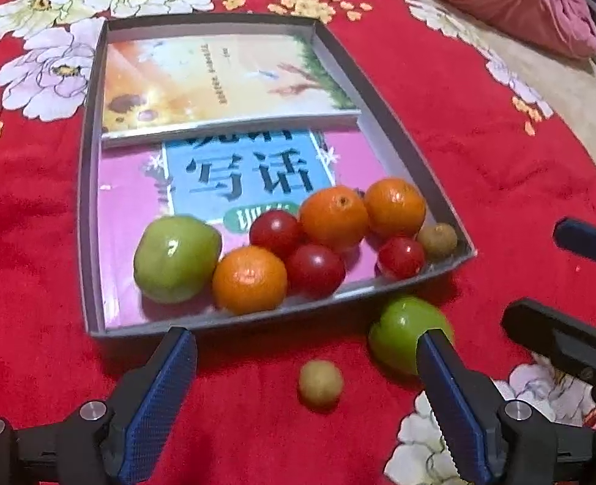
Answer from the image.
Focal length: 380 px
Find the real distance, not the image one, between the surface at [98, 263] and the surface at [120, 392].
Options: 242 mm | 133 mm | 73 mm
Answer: 133 mm
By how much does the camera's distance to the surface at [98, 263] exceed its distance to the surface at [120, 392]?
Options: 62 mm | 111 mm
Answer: 111 mm
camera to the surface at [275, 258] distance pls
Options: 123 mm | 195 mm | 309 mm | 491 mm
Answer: 195 mm
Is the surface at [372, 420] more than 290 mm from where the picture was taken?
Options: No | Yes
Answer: No
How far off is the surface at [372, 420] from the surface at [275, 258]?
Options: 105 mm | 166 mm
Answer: 105 mm
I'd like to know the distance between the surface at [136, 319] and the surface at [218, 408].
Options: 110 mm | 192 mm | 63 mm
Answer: 63 mm
